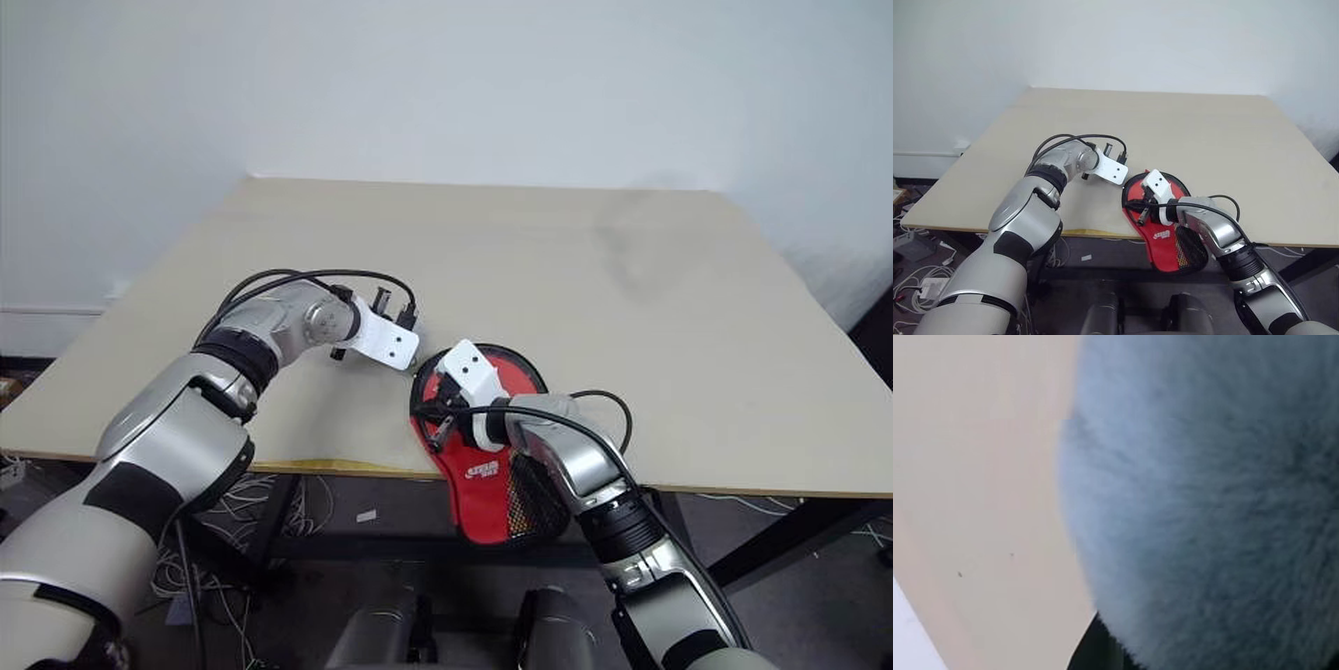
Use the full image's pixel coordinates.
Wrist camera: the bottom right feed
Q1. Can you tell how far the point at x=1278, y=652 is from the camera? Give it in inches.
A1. 2.4

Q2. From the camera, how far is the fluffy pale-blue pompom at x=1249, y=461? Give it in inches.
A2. 2.2

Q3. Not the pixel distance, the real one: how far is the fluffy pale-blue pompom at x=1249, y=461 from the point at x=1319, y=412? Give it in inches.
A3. 0.4

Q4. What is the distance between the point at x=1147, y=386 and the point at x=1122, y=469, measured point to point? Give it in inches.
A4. 0.4

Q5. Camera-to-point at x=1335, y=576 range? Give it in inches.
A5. 2.3

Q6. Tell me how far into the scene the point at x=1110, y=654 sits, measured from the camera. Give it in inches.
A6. 2.4

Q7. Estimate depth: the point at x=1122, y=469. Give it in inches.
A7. 2.4

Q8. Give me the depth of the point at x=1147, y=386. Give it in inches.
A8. 2.3

